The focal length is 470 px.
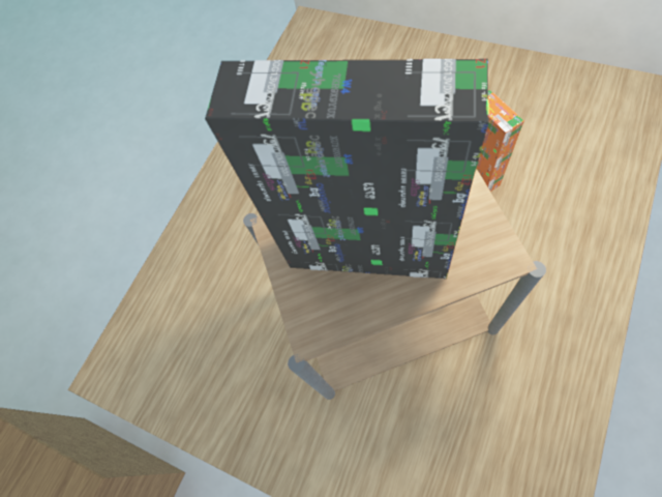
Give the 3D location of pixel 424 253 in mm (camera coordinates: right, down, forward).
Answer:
(99, 5, 492)

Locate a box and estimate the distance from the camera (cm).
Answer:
(356, 156), 34.7 cm

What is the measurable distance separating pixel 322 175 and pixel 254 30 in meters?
2.345

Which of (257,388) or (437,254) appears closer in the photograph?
(437,254)

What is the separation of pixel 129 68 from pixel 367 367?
89.91 inches

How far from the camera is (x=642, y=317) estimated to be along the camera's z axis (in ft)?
5.248

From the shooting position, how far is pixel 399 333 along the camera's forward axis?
809mm

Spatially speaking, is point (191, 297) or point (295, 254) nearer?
point (295, 254)

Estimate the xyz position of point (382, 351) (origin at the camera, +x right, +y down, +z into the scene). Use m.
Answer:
(0.088, 0.177, 0.801)

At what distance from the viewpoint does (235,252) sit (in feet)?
3.039

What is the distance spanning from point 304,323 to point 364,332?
7.2 centimetres

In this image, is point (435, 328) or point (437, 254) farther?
point (435, 328)

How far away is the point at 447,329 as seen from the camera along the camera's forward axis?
2.628ft

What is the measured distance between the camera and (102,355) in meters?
0.874

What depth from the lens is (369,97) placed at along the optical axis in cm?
31.5

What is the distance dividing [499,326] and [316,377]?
32.1 cm

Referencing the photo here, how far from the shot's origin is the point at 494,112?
0.747 metres

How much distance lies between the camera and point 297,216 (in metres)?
0.451
